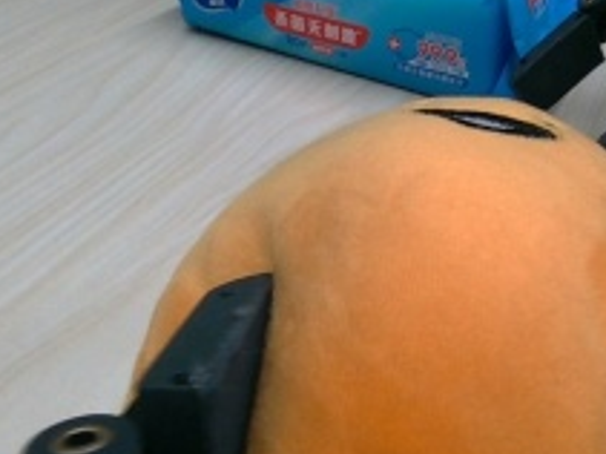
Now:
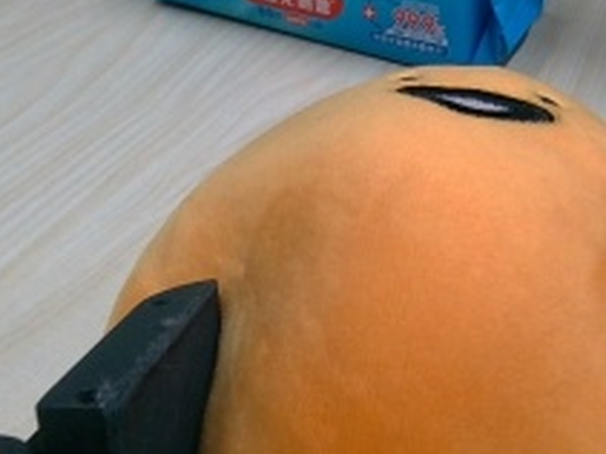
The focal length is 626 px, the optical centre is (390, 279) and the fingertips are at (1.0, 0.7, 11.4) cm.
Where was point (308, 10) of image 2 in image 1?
[334, 39]
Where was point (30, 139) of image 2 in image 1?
[63, 160]
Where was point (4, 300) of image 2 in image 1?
[33, 315]
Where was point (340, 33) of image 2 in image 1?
[364, 62]
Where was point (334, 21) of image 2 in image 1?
[359, 51]
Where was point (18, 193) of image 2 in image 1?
[50, 212]
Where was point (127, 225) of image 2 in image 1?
[153, 246]
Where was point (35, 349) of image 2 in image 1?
[61, 364]
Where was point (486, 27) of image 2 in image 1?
[507, 61]
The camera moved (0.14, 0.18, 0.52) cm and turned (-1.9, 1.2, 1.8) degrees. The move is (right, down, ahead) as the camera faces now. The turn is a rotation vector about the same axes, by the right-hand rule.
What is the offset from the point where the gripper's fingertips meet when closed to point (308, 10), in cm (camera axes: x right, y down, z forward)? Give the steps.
Match in image 1: (334, 39)
Lens distortion: small
Corrected for the turn = (334, 39) rotated by (1.9, -1.2, -1.8) degrees = (312, 16)
Parallax in y = 16 - 10 = 6 px, too small to triangulate
Depth by eye ≈ 30.9 cm
Right of the camera = (x - centre x) · depth / focal length = (308 - 390) · 30.9 / 626 = -4.0 cm
Down from the camera = (y - centre y) · depth / focal length = (10 - 279) · 30.9 / 626 = -13.3 cm
Offset = (right, down, depth) - fingertips = (-4.0, -13.3, 30.9) - (1.0, 0.7, 11.4) = (-5.0, -14.0, 19.5) cm
If I closed now, would that point be between the fingertips? no
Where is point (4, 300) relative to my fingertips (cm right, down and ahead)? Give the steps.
Match in image 1: (33, 315)
Lens distortion: small, but there's too little parallax to triangulate reliably
Depth by eye ≈ 19.8 cm
Right of the camera = (x - centre x) · depth / focal length = (4 - 390) · 19.8 / 626 = -12.2 cm
Down from the camera = (y - centre y) · depth / focal length = (300 - 279) · 19.8 / 626 = 0.7 cm
Offset = (right, down, depth) - fingertips = (-12.2, 0.7, 19.8) - (1.0, 0.7, 11.4) = (-13.2, 0.0, 8.4) cm
If I closed now, would that point be between the fingertips? no
